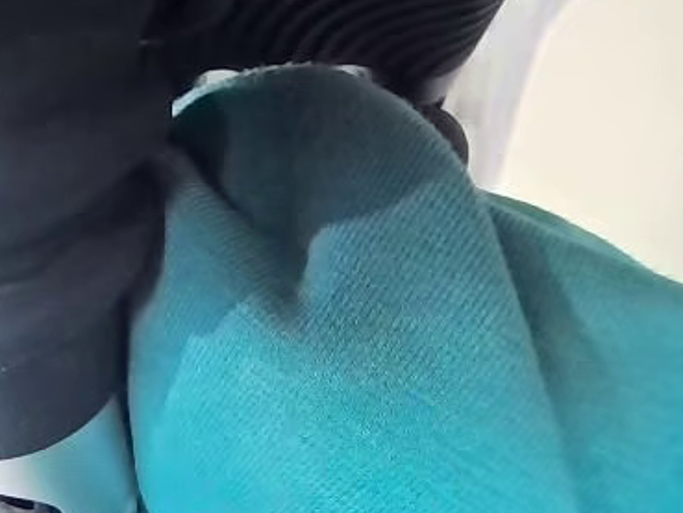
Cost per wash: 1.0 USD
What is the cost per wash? The cost per wash is 1.0 USD.
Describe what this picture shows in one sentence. A close-up view shows a folded, textured teal cloth next to dark gripper parts, with a pale surface in the upper right.
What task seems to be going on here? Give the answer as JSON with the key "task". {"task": "handling a piece of fabric with the gripper"}
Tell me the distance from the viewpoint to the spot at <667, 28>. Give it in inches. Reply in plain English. Somewhere near 15.2 in.
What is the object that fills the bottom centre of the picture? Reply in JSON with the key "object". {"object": "teal cloth"}
